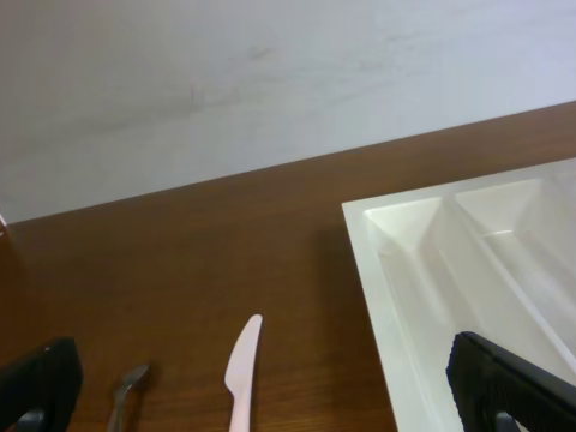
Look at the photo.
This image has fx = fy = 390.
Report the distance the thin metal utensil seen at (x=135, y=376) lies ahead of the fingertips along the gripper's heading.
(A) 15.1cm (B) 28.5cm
(A)
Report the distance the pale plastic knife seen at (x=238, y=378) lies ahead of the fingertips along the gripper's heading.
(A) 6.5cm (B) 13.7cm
(B)
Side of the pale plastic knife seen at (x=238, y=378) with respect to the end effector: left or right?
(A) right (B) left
(B)
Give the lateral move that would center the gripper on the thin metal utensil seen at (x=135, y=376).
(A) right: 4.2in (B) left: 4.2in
(B)
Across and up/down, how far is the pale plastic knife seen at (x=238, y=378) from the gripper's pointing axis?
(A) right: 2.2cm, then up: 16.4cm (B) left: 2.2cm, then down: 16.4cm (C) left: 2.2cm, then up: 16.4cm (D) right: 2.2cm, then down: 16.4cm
(B)
